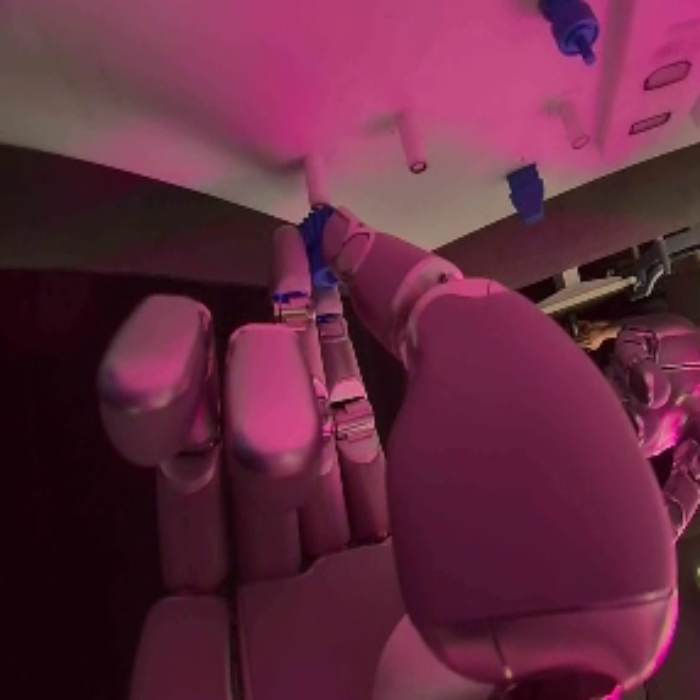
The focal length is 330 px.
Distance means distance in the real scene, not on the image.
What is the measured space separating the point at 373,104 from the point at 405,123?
0.048 feet

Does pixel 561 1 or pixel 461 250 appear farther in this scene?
pixel 461 250

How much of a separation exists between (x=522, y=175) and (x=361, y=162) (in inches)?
3.77

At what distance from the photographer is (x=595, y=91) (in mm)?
100

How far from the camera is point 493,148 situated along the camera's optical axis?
0.141m

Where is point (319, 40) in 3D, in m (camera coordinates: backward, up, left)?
(-0.077, 0.069, 0.011)

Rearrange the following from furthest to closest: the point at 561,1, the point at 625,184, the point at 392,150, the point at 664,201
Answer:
the point at 664,201 → the point at 625,184 → the point at 392,150 → the point at 561,1

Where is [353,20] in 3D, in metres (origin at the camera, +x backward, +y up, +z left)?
(-0.073, 0.071, 0.002)

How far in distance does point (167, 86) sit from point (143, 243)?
95 mm

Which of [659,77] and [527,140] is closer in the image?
[659,77]

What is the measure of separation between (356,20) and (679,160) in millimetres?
277

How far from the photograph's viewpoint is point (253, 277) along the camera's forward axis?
23.8 cm

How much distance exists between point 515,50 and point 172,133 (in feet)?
0.383

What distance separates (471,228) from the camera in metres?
0.240

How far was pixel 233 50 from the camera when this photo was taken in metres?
0.073

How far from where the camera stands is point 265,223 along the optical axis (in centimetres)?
17.2

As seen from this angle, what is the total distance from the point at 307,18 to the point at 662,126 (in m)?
0.182

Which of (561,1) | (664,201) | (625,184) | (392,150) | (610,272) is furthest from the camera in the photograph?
(610,272)

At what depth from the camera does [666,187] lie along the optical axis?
204 mm

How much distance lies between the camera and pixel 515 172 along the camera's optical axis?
0.533 feet

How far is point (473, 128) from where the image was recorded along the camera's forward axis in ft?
0.409

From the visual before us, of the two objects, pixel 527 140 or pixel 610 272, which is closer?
pixel 527 140

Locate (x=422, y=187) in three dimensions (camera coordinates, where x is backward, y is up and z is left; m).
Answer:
(-0.167, 0.071, -0.038)
